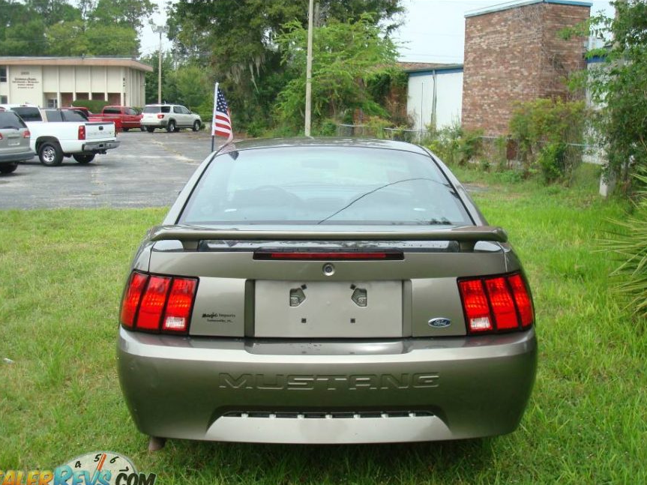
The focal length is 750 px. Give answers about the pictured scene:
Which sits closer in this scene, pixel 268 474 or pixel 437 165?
pixel 268 474

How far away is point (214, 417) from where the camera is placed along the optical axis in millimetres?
2983

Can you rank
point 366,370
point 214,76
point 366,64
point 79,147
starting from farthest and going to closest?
point 214,76, point 366,64, point 79,147, point 366,370

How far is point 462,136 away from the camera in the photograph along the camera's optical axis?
21749 millimetres

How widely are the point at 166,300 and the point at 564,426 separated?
2.12m

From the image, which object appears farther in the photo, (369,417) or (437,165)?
(437,165)

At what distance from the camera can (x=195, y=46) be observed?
44.8 metres

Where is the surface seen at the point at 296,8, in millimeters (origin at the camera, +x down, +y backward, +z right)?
(-12302, -39695, -1420)

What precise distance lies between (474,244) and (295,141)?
179cm

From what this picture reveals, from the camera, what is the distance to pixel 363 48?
3426cm

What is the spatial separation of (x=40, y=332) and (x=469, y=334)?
348 cm

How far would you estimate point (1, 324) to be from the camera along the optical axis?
553 centimetres

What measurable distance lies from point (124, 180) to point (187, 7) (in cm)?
2768

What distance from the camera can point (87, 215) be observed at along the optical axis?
11.4 metres

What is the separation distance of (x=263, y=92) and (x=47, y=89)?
2339cm

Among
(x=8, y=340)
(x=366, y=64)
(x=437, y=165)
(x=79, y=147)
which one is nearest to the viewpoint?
(x=437, y=165)

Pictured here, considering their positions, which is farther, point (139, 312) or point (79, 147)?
point (79, 147)

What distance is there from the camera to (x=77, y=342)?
5113 mm

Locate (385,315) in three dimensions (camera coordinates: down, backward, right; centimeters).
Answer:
(30, -302, 25)

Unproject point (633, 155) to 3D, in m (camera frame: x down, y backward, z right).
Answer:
(-1.30, -11.32, 4.65)

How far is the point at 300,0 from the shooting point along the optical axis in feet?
131

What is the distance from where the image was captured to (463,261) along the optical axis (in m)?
3.04

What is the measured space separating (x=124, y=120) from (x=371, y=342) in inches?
1862
